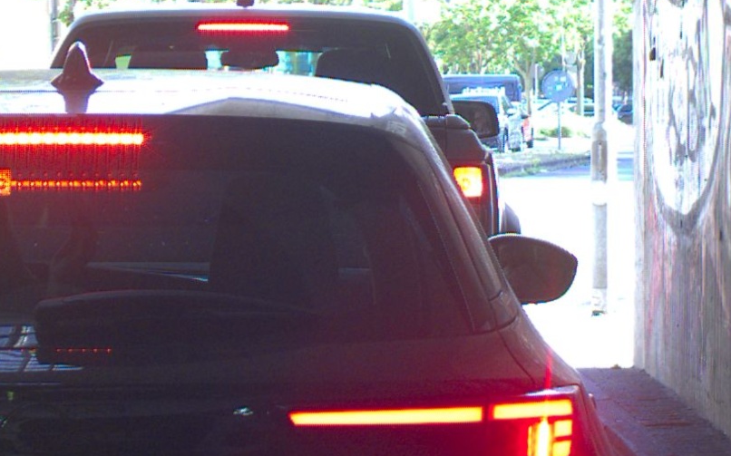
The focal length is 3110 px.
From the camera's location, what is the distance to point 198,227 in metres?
4.72

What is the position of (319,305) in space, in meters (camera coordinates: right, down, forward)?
(-0.07, 0.11, 4.56)

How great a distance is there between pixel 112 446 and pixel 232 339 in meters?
0.24

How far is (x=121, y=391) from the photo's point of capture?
14.4 feet

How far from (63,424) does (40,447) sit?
6 centimetres

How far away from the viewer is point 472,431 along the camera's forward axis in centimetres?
436

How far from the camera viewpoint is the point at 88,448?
4280 mm

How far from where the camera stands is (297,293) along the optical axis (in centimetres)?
458

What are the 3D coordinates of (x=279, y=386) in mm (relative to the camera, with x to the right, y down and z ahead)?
(-123, 226, 4453)

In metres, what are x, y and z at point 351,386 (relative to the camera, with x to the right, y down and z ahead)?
(-0.02, 0.22, 4.44)

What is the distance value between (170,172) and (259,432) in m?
0.58

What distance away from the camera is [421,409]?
14.5ft

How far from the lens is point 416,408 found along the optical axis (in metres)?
4.52

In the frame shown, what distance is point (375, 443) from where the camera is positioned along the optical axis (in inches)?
170

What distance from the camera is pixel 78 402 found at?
14.6 feet

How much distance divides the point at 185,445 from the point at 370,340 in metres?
0.41

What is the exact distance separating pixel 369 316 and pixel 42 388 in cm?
49
